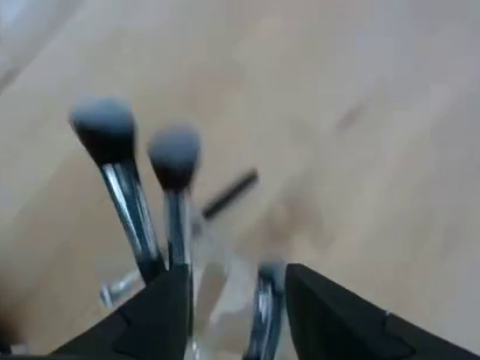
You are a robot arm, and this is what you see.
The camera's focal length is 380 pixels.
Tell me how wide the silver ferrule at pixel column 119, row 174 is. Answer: 1.2 cm
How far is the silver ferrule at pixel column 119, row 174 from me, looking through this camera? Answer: 14.7 cm
